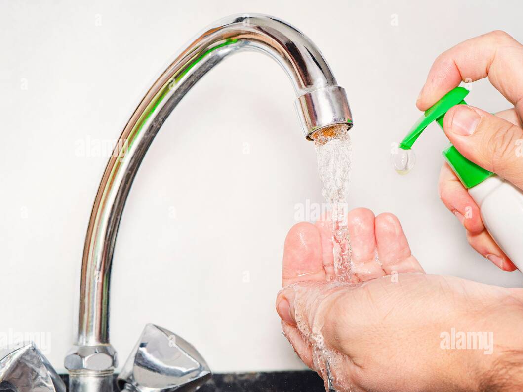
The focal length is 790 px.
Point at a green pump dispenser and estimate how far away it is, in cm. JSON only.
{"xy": [451, 152], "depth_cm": 40.1}
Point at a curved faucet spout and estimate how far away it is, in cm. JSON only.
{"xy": [132, 152], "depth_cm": 38.4}
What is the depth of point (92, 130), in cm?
44.8
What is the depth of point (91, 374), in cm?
38.6
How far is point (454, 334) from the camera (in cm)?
35.0
